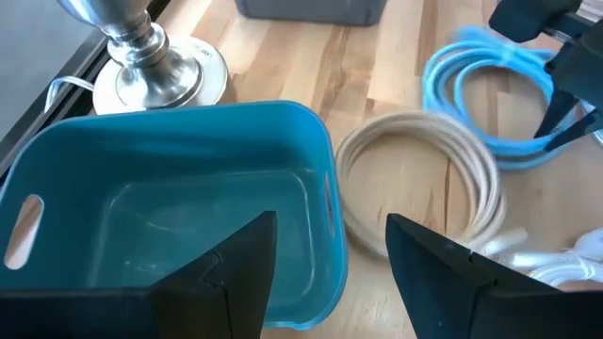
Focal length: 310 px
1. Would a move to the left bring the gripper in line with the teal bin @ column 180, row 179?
Yes
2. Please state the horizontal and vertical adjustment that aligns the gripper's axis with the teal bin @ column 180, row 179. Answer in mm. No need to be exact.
121 mm to the left and 43 mm down
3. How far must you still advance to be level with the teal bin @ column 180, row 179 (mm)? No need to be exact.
156 mm
